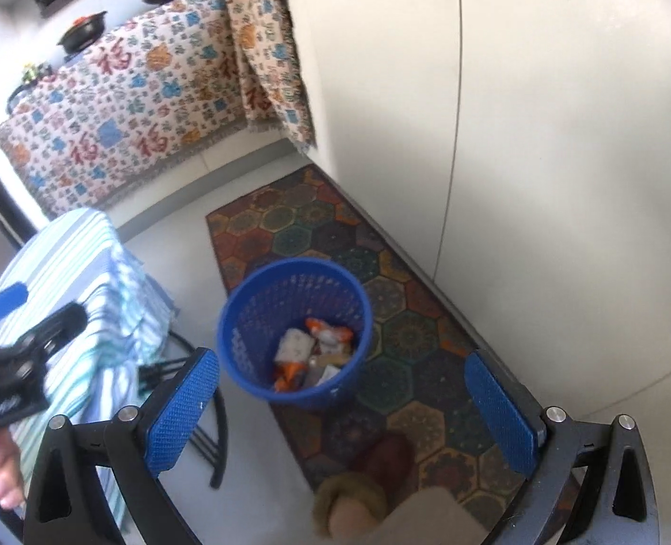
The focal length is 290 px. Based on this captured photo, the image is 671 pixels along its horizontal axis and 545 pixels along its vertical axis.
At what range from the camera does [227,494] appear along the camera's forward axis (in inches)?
18.95

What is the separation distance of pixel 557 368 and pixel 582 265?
0.19 m

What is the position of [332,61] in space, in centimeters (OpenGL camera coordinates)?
(-0.8, 43.1, -48.6)

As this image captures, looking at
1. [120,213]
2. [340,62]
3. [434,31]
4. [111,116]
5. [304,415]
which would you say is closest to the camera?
[434,31]

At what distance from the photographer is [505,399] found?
2.70 inches

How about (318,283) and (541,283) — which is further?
(318,283)

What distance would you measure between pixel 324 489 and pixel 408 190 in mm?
557

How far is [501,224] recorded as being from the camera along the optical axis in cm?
34.1

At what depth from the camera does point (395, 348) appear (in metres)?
0.63

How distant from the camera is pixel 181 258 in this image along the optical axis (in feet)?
3.05

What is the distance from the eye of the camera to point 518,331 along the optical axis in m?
0.40

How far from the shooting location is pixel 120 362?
0.32 meters

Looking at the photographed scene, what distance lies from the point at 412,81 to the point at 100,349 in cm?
53.1

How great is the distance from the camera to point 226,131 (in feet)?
3.11

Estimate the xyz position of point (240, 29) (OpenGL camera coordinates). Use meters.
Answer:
(-0.295, 0.739, -0.628)

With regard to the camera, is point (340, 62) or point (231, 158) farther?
point (231, 158)

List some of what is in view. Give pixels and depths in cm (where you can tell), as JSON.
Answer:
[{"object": "white cabinet fronts", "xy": [557, 143], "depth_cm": 20.5}, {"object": "trash", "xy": [314, 352], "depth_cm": 60.7}, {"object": "floor", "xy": [257, 433], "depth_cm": 56.6}, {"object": "blue mesh bin", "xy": [290, 333]}, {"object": "patterned rug", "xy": [404, 333], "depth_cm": 64.8}, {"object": "blue-striped cloth", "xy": [71, 257]}]

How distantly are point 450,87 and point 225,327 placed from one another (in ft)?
1.59
